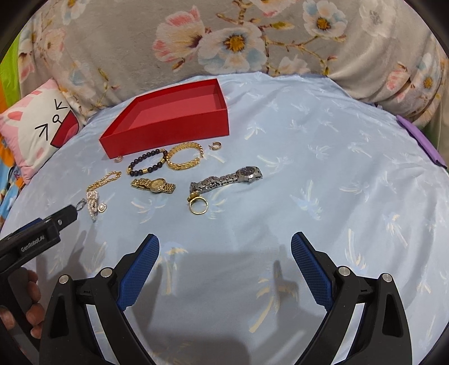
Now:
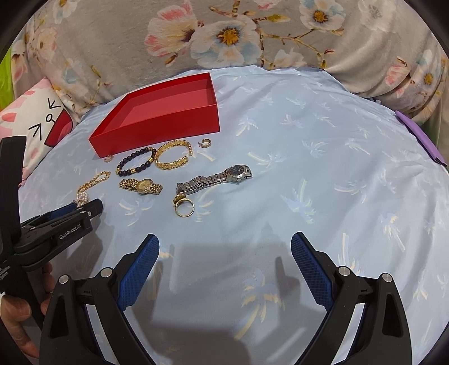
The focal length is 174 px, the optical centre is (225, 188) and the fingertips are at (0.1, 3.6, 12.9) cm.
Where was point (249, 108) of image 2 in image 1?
[256, 113]
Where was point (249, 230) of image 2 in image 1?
[259, 227]
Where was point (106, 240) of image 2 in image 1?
[118, 237]
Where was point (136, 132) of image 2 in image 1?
[146, 135]
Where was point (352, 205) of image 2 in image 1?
[356, 204]
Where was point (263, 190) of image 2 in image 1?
[273, 190]
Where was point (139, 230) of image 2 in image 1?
[152, 228]
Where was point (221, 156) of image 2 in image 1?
[232, 158]
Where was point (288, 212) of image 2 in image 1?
[297, 210]
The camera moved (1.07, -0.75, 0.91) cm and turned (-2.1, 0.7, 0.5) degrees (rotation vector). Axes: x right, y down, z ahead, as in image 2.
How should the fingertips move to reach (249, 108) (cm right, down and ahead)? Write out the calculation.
Same point in image 1: (256, 113)
Lens distortion: small
Corrected for the turn = (256, 113) rotated by (2.1, -0.7, -0.5) degrees = (254, 105)
Disparity in x = 254 − 249 = 5 px, too small to triangulate
Depth by eye ≈ 30.8 cm
Right of the camera ≈ 4.5 cm
Down from the camera ≈ -15.5 cm
From the fingertips = (right, down, depth) − fingertips = (4.5, -15.5, 30.8) − (0.1, 3.6, 12.9) = (4.4, -19.1, 17.9) cm
Would closing now pinch that exact spot? no
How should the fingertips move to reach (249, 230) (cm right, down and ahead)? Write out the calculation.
Same point in image 1: (259, 227)
Lens distortion: small
Corrected for the turn = (259, 227) rotated by (2.1, -0.7, -0.5) degrees = (257, 220)
Disparity in y = 220 − 230 = -10 px
Pixels from centre = 220 − 188 = 32 px
Depth = (focal length × move down − pixels from centre × move ahead) ÷ disparity = (174 × (-0.75) − 32 × 0.91) ÷ (-10) = (-130.5 − 29.12) ÷ (-10) = -159.62 ÷ (-10) = 16.0 cm
Right of the camera = (x − centre x) × depth ÷ focal length = (249 − 225) × 16.0 ÷ 174 = 2.2 cm
Down from the camera = (y − centre y) × depth ÷ focal length = (230 − 188) × 16.0 ÷ 174 = 3.9 cm
From the fingertips = (right, down, depth) − fingertips = (2.2, 3.9, 16.0) − (0.1, 3.6, 12.9) = (2.1, 0.3, 3.1) cm
Would closing now pinch that exact spot? no
